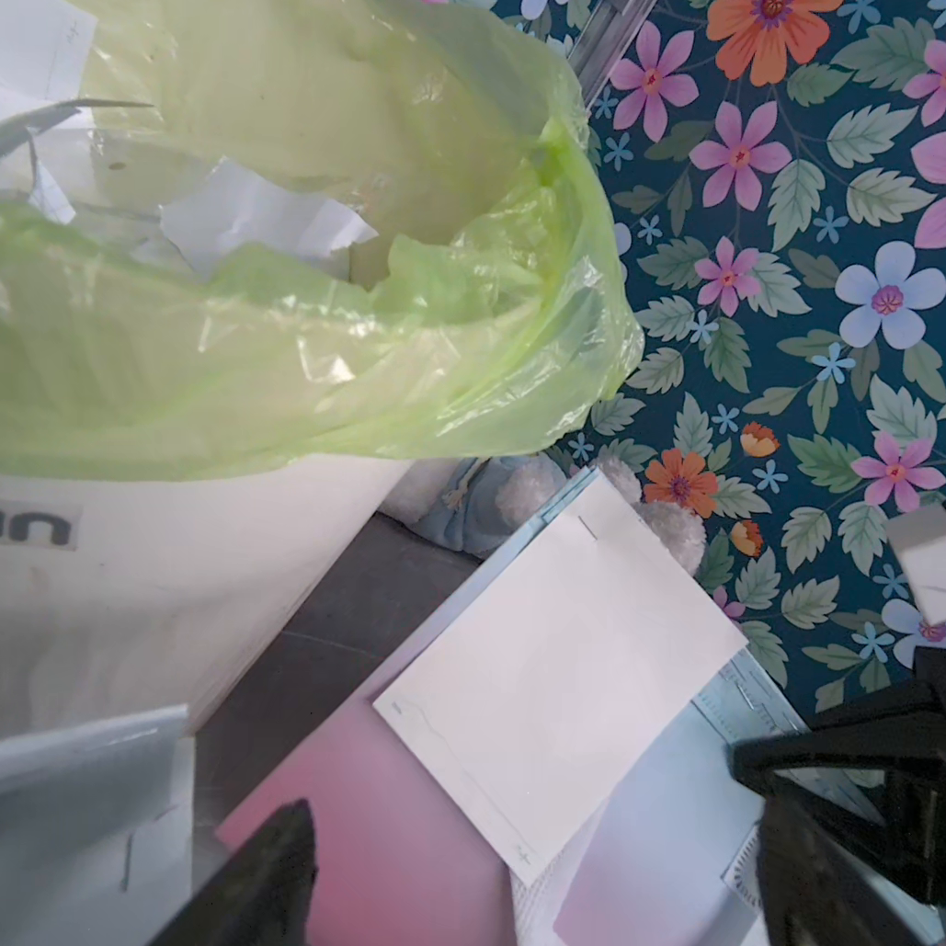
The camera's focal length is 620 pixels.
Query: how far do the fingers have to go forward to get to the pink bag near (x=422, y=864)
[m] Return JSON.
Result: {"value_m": 0.075}
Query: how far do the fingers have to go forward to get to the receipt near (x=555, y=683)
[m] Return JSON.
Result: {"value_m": 0.111}
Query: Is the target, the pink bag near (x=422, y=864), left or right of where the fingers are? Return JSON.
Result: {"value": "left"}
